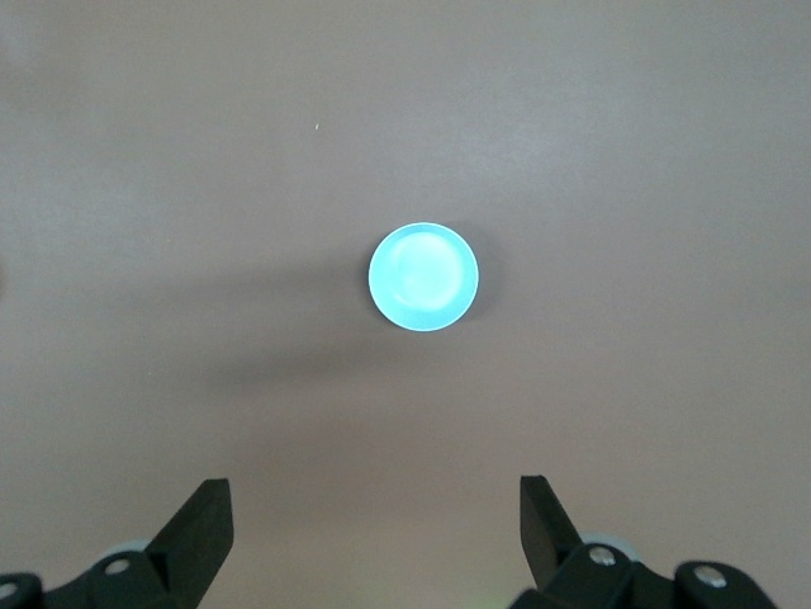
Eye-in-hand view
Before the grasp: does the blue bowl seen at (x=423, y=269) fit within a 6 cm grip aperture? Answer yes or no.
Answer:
no
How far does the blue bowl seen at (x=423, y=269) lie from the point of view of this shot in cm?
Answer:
around 57.6 cm
